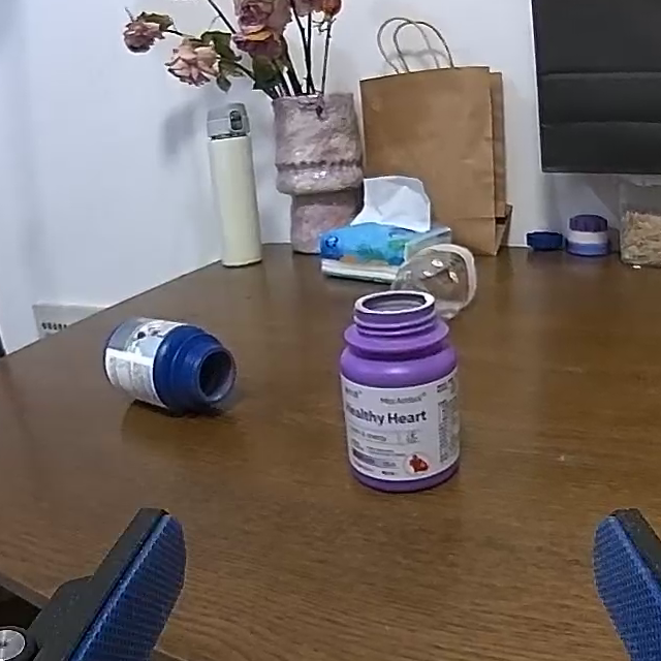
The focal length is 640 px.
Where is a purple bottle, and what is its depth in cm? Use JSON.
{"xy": [397, 346], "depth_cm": 31.3}
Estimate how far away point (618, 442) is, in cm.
36.5
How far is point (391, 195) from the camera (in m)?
0.77
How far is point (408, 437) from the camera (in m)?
0.32
